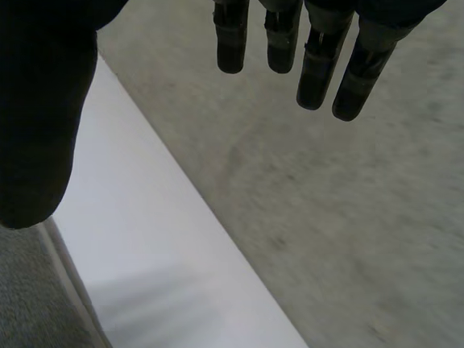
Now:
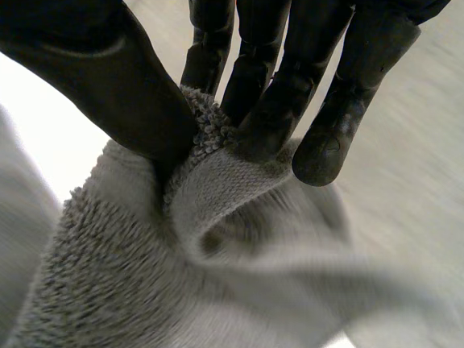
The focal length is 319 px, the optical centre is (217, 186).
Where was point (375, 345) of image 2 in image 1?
[316, 330]
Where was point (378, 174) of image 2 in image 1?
[323, 165]
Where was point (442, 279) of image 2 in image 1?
[377, 267]
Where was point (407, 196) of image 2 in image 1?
[348, 187]
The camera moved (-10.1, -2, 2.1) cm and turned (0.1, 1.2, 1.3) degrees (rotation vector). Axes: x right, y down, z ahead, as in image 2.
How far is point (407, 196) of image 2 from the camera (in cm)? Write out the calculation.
Match in image 1: (348, 187)
Lens distortion: small
With the camera's turn undone = (348, 187) rotated by (-0.1, -1.2, -1.3) degrees = (340, 185)
Parallax in x = 340 - 407 = -67 px
Pixels from centre = 340 - 217 = 123 px
Depth = (focal length * move right - pixels from centre * move ahead) / parallax = (319 * (-10.1) - 123 * 2.1) / (-67) = (-3221.9 - 258.3) / (-67) = -3480.2 / (-67) = 51.9 cm
